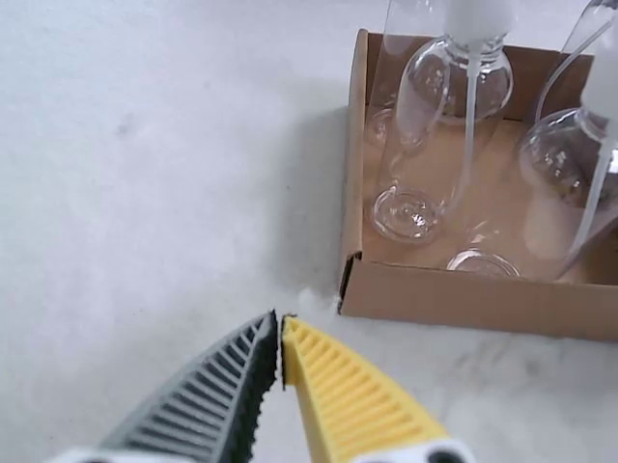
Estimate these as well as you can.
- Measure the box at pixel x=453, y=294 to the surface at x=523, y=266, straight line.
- My estimate is 74 mm.
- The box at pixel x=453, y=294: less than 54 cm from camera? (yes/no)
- Yes.
